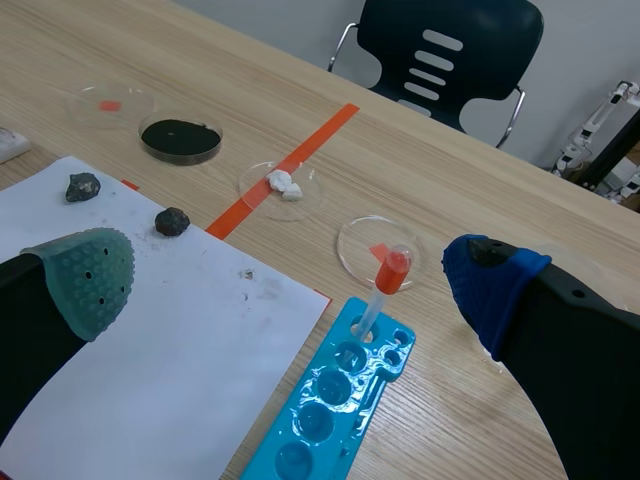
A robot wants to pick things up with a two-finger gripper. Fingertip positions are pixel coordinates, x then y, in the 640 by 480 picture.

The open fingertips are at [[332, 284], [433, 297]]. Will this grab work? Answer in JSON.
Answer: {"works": true}

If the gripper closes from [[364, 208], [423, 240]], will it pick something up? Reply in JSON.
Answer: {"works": false, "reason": "misses"}

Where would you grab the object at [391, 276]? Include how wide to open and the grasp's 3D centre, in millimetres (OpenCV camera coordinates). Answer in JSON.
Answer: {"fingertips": [[355, 273], [409, 305]], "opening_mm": 36, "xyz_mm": [32, 30, 226]}

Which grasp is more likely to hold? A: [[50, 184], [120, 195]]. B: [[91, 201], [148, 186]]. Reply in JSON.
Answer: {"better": "A", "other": "slips"}

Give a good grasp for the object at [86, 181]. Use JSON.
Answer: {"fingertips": [[52, 198], [114, 186]]}

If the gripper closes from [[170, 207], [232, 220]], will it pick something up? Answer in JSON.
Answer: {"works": false, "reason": "misses"}

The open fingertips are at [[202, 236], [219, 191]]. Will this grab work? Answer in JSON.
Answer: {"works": false, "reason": "misses"}

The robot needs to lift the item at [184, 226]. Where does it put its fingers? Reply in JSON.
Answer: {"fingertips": [[166, 251], [176, 203]]}

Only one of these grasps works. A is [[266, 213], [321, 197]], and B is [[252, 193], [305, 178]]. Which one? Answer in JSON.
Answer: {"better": "B", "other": "slips"}

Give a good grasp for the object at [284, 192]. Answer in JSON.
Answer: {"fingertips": [[271, 163], [297, 216]]}

